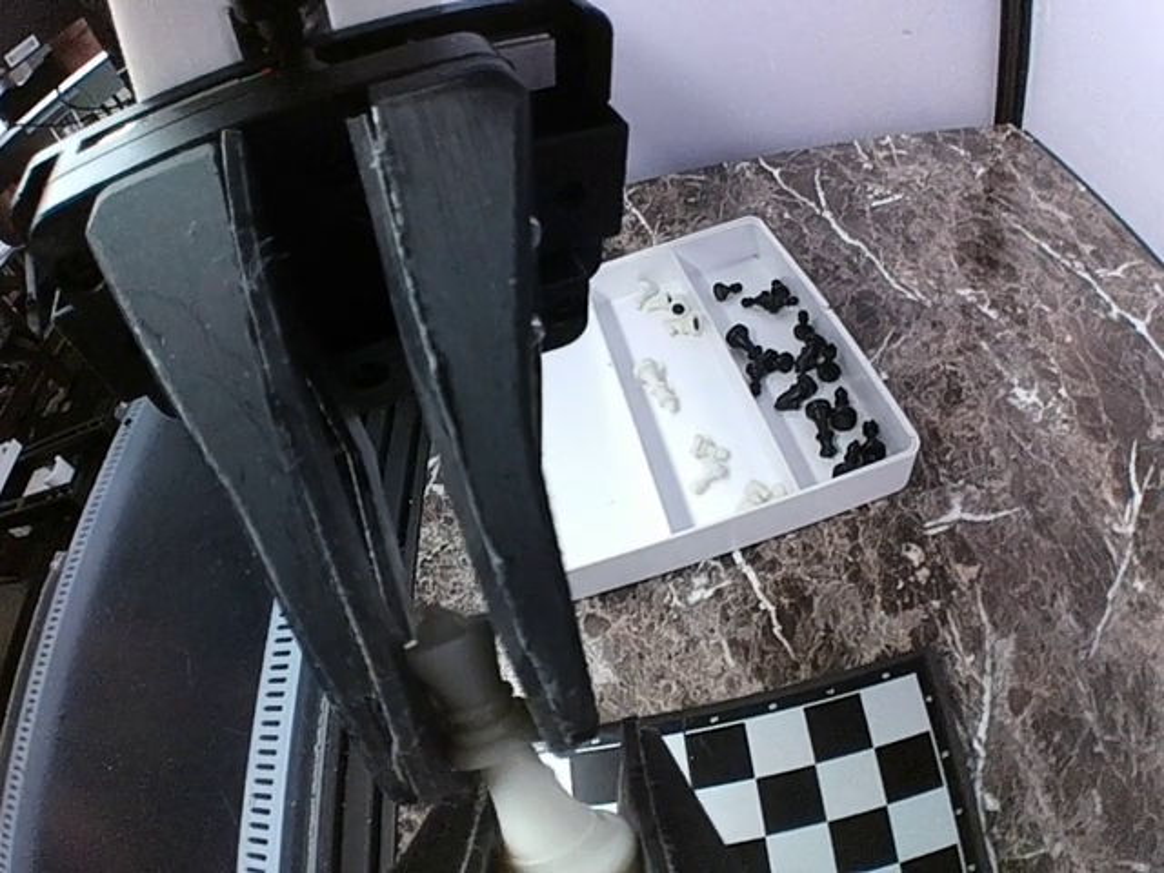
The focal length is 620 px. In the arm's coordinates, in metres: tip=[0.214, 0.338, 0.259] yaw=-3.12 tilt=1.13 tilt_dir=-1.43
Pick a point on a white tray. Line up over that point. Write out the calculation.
White tray: at (621, 464)
Going straight down, the gripper lands at: (567, 754)
Error right in the image ≈ -0.024 m (measured in the arm's xy plane; from this camera angle, the point appears right of the landing spot)
Error up in the image ≈ 0.237 m
Image right, in the arm's axes = (cos(yaw), sin(yaw)) = (cos(-3.12), sin(-3.12)) = (-1.000, -0.022)
Image up, in the arm's axes = (-sin(yaw), cos(yaw)) = (0.022, -1.000)
Move = error right × image right + error up × image up = -0.024 × (-1.000, -0.022) + 0.237 × (0.022, -1.000) = (0.029, -0.236) m
Goal = tip + move = (0.214, 0.338) + (0.029, -0.236) = (0.243, 0.102) m
Length of the move = √(0.029² + (-0.236)²) = 0.238 m
Lined up already (within 0.02 m)? 0.238 ≥ 0.02, so no
